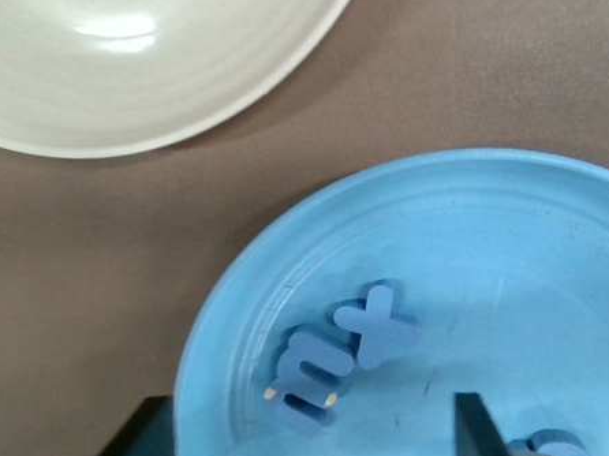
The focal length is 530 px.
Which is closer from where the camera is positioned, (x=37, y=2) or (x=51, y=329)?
(x=37, y=2)

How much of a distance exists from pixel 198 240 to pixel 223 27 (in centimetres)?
7.4

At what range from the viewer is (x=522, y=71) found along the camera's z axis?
0.543 ft

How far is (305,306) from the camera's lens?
0.607ft

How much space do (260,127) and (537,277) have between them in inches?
4.21

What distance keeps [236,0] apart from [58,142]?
72 millimetres

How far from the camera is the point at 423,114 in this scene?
17.3 centimetres

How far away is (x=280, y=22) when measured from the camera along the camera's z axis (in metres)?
0.16

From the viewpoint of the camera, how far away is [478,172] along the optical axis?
0.15 meters

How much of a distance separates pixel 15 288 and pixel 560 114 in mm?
209

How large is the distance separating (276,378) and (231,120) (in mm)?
92

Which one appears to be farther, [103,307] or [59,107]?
[103,307]

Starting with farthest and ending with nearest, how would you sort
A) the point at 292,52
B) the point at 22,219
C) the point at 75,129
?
the point at 22,219, the point at 75,129, the point at 292,52

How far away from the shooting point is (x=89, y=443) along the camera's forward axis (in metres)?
0.22

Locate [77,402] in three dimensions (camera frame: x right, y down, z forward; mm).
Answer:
(-89, 69, 217)

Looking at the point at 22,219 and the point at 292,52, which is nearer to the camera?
the point at 292,52

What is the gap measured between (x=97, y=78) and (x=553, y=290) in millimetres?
168

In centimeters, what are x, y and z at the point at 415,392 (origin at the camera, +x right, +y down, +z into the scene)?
(4.0, 5.9, 18.7)

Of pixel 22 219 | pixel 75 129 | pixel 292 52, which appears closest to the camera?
pixel 292 52

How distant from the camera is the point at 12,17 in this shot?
183mm

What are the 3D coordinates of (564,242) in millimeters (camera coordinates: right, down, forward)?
(85, 5, 165)

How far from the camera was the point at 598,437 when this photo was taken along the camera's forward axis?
0.587 ft

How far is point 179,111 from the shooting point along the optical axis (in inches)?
6.50
